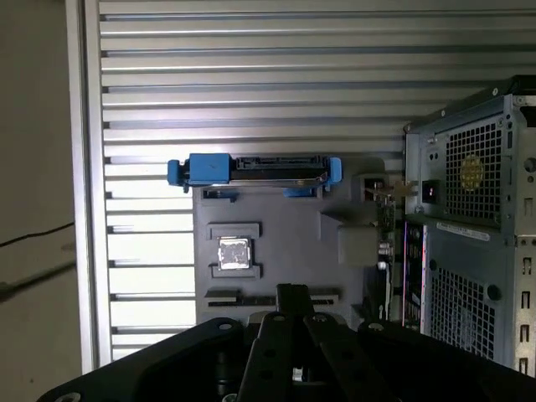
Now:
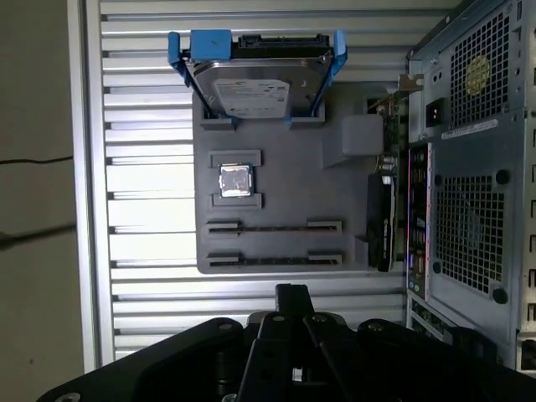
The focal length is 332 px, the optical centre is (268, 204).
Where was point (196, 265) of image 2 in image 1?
hidden
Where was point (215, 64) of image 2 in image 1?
[214, 184]
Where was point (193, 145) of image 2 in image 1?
[193, 216]
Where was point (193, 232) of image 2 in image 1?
[193, 298]
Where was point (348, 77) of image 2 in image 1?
[347, 148]
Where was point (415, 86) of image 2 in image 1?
[410, 193]
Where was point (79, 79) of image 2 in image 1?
[80, 151]
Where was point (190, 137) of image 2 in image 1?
[190, 207]
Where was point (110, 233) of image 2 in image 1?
[111, 300]
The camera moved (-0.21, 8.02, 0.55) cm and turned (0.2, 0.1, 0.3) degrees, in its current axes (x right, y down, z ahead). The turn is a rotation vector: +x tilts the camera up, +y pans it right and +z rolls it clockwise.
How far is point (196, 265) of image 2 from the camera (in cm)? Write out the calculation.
Match in image 1: hidden, so can't triangulate
Depth ≈ 37.6 cm
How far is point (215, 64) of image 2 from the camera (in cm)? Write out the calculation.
Match in image 1: (214, 184)
Lens distortion: small
Without the rotation = (214, 184) rotated by (-0.2, -0.1, -0.3) degrees = (213, 185)
Shift in y = 185 - 64 = 121 px
Pixels from centre = 185 - 204 = -19 px
Depth = (focal length · move down - pixels from centre · move ahead) / shift = (332 · 8.02 - (-19) · 0.55) / 121 = (2662.64 - (-10.45)) / 121 = 2673.09 / 121 = 22.1 cm
